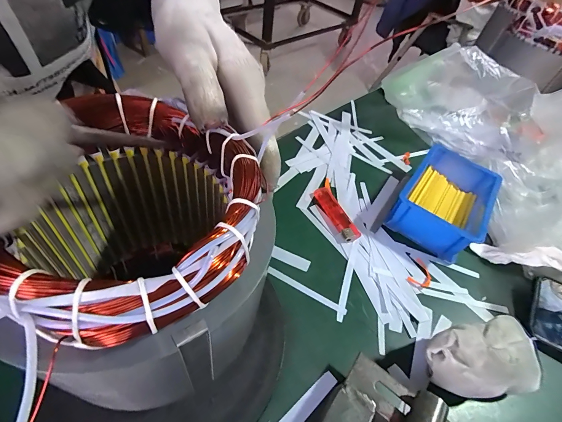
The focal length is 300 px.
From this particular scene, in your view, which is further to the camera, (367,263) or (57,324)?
(367,263)

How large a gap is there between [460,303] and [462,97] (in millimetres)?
434

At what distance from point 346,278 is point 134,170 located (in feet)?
0.77

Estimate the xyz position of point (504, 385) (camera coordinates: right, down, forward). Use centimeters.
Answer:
(18.0, 14.0, 24.0)

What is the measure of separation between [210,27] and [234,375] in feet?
0.81

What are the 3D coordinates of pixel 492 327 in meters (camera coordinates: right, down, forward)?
(0.178, 0.098, 0.251)

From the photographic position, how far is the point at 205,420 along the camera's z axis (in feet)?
0.70

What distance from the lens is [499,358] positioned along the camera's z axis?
0.23 metres

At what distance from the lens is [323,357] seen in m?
0.27

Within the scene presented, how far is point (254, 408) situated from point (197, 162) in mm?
189

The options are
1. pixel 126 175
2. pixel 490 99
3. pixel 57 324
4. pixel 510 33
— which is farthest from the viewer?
pixel 510 33

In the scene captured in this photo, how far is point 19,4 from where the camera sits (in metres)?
0.15

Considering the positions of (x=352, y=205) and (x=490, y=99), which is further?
(x=490, y=99)

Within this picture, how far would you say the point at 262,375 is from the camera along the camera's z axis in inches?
9.52

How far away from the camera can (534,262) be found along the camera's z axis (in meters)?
0.35

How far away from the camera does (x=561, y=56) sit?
540mm

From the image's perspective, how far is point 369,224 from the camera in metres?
0.38

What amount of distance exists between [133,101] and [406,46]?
8.249 feet

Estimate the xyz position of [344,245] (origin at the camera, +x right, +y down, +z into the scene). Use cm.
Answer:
(7.5, 4.0, 35.1)

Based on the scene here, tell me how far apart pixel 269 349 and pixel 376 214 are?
0.22m

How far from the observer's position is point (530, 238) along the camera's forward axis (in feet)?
1.15

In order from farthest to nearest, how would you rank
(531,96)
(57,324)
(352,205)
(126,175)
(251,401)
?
(531,96)
(352,205)
(251,401)
(126,175)
(57,324)

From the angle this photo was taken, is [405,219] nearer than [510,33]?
Yes
